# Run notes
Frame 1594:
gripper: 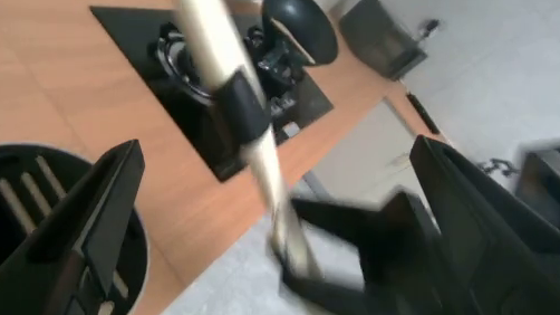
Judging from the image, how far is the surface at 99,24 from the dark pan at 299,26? The distance separating the surface at 99,24 and the dark pan at 299,26 is roughly 23.1 inches.
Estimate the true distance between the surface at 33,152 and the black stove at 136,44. The straight-line distance between the surface at 33,152 and the black stove at 136,44 is 19.1 inches.
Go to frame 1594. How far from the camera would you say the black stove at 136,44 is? The camera sees the black stove at 136,44 at a depth of 25.7 inches.
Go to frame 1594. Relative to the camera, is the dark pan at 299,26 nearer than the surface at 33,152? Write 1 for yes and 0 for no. 0
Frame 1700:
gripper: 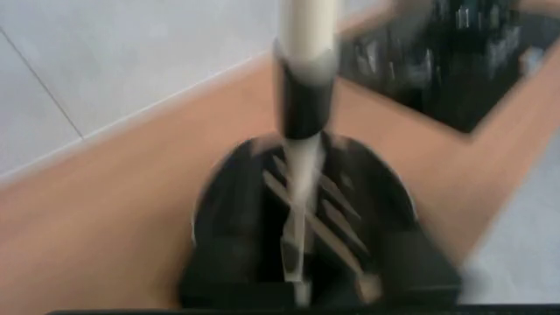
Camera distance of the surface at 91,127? The range from the camera to the surface at 91,127 is 20.7 inches.
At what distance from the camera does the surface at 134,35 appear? The surface at 134,35 lies at roughly 19.3 inches from the camera.
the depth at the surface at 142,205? From the lens, the surface at 142,205 is about 16.7 inches away.
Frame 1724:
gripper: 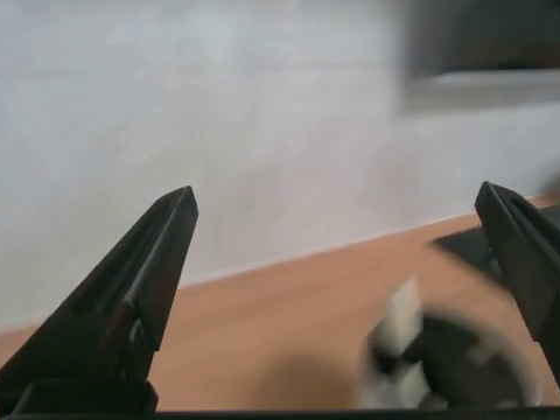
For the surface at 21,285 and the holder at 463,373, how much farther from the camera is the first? From the camera, the surface at 21,285 is more distant than the holder at 463,373 by 12.8 inches.
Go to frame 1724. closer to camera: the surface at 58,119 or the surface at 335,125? Of the surface at 58,119 and the surface at 335,125, the one in front from the camera's view is the surface at 58,119.
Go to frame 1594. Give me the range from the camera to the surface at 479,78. The distance from the camera to the surface at 479,78 comes out to 71.3 inches.
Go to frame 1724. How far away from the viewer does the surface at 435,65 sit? Seen from the camera, the surface at 435,65 lies at a depth of 30.4 inches.
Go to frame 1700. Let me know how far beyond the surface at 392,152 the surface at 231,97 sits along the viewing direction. How much farther the surface at 231,97 is than the surface at 392,152 from the camera: 5.2 inches.
